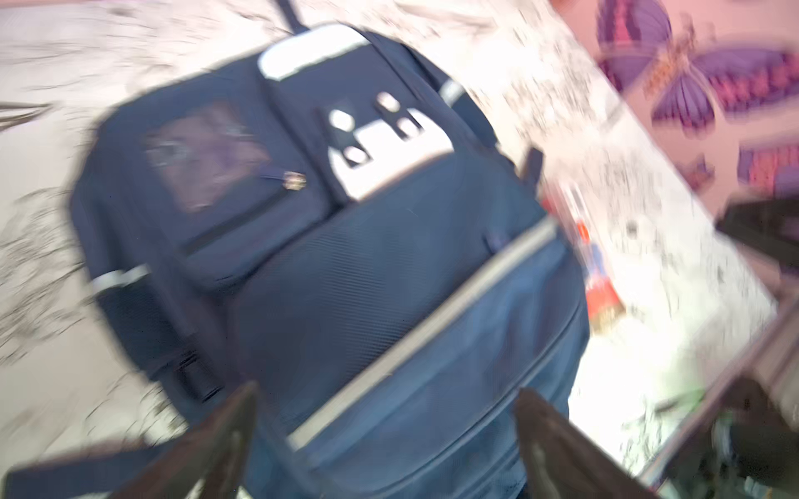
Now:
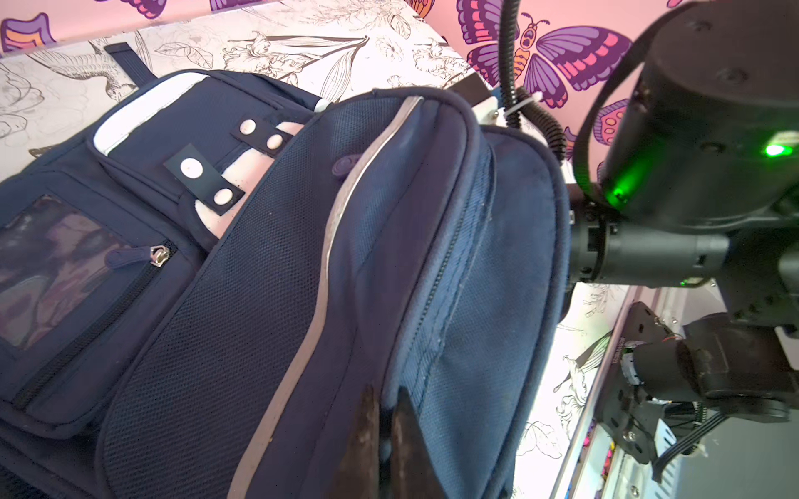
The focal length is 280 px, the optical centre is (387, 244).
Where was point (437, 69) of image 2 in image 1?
[560, 62]
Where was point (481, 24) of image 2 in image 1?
[622, 21]
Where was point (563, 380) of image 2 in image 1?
[635, 419]
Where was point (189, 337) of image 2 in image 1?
[310, 245]
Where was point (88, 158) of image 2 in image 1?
[255, 76]
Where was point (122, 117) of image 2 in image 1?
[281, 49]
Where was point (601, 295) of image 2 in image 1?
[702, 348]
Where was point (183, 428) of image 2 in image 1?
[296, 317]
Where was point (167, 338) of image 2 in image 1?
[292, 241]
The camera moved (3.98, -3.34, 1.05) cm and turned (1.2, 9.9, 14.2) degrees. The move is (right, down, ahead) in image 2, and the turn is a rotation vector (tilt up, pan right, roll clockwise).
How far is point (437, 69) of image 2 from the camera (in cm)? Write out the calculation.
In image 1: (560, 62)
Lens distortion: small, but non-square pixels can throw off triangulation
Depth by eye ≈ 52.6 cm
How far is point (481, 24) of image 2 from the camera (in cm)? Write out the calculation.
In image 1: (622, 21)
Lens distortion: small, but non-square pixels can throw off triangulation
Depth by eye ≈ 54.5 cm
